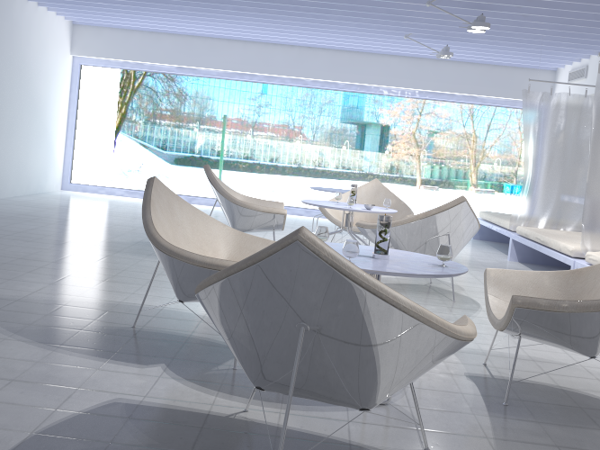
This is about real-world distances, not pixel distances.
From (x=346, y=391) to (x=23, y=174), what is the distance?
8831 mm

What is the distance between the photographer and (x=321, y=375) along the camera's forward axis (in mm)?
2348

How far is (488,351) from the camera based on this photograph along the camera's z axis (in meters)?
3.98

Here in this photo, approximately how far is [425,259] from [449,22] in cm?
561

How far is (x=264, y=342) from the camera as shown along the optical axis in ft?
7.73

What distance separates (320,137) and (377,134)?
943mm

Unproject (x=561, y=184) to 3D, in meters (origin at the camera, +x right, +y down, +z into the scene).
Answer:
(2.83, -0.45, 8.68)

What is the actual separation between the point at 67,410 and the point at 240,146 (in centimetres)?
1082

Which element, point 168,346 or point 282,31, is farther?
point 282,31

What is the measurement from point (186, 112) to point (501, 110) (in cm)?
523

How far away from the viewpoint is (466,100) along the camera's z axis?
1154cm

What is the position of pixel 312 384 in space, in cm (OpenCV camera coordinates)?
(4, 47, 238)

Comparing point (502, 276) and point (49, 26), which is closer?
point (502, 276)

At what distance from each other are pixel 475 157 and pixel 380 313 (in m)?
11.5

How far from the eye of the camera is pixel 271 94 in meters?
13.2

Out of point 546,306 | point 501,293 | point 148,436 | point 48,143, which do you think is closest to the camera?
point 148,436

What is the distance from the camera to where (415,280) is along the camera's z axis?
6.57 meters

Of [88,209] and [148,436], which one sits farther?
[88,209]

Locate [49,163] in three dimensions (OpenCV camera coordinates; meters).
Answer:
(-3.55, -0.87, 11.18)

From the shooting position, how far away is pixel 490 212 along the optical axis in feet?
34.7

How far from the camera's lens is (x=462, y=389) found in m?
3.52

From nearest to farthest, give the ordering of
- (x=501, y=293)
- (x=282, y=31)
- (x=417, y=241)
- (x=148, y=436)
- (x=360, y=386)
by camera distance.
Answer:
(x=360, y=386)
(x=148, y=436)
(x=501, y=293)
(x=417, y=241)
(x=282, y=31)

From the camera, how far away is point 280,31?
10.3 metres
